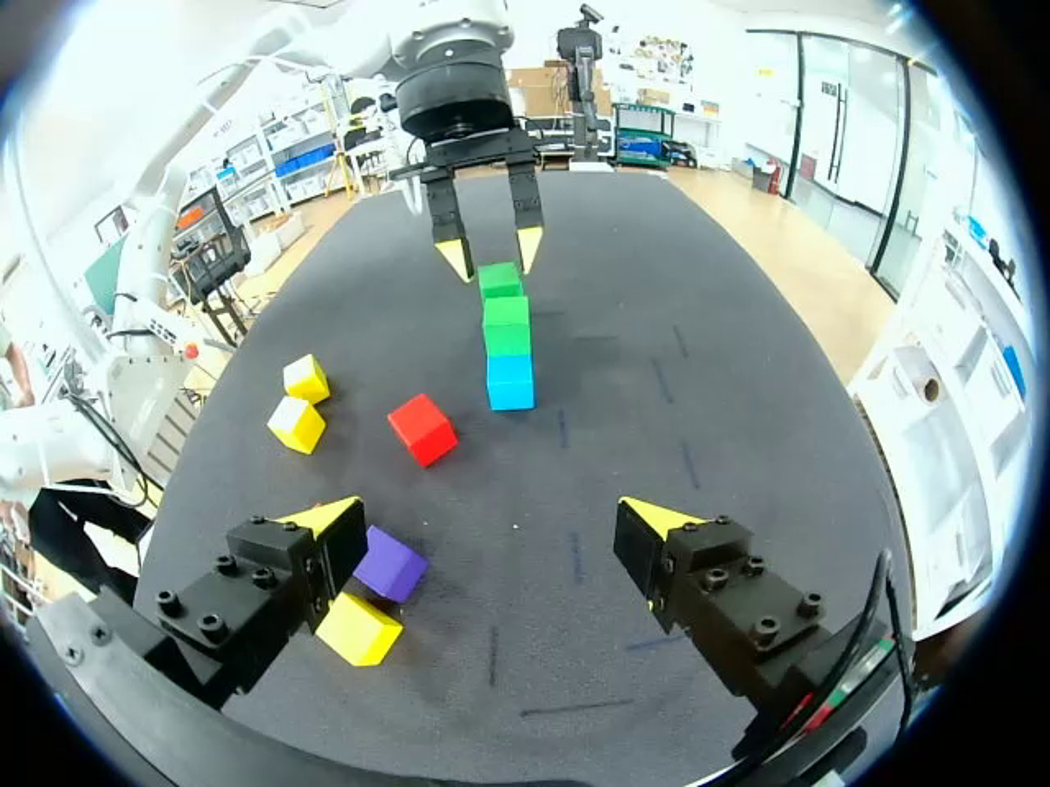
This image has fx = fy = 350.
Input: Should the photographer's focus distance for the end yellow cube @ 304,376 be set nearer or farther compared with that for the purple cube @ 391,569?
Output: farther
Input: Turn this photo 90° to the right: does the end yellow cube @ 304,376 end up below or above the blue cube @ 512,392?
Output: above
Input: A card covers exactly one half of the image, right or left. Which half must it be if the end yellow cube @ 304,376 is showing?
Output: right
Input: If the end yellow cube @ 304,376 and the purple cube @ 391,569 swapped places, would the end yellow cube @ 304,376 look bigger to the camera afterward?
Output: yes
